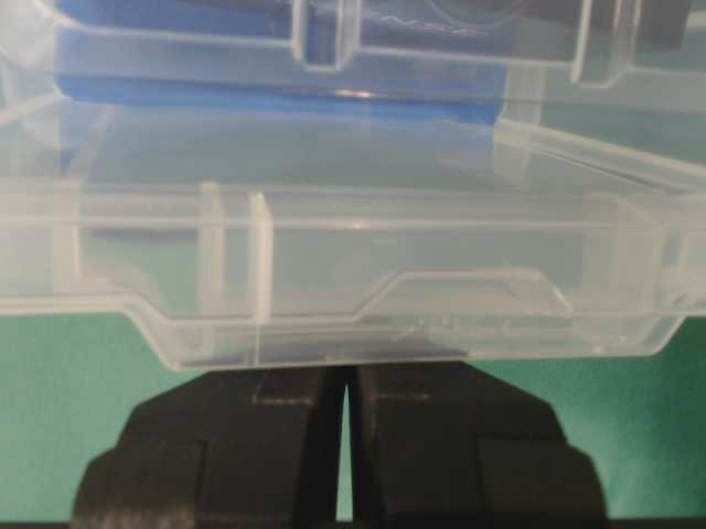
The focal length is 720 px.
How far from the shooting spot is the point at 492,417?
8.8 cm

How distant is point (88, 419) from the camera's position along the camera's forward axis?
287 millimetres

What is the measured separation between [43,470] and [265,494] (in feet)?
0.82

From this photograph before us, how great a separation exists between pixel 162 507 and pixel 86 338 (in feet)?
0.73

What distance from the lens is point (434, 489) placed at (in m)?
0.07

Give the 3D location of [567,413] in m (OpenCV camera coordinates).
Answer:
(0.098, 0.062, 0.322)

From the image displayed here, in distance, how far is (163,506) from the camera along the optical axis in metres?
0.07

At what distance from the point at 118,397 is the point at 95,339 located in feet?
0.08

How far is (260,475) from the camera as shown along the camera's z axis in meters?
0.08

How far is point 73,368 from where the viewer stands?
0.28m

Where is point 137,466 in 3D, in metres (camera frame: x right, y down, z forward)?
(-0.023, 0.021, 0.077)

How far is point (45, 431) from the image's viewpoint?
0.935 feet

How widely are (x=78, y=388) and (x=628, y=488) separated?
0.25 m

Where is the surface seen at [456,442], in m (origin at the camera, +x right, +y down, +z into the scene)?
(0.012, 0.019, 0.083)

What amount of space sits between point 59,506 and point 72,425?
0.118 ft

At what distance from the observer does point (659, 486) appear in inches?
13.24

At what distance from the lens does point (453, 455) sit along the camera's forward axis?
80mm
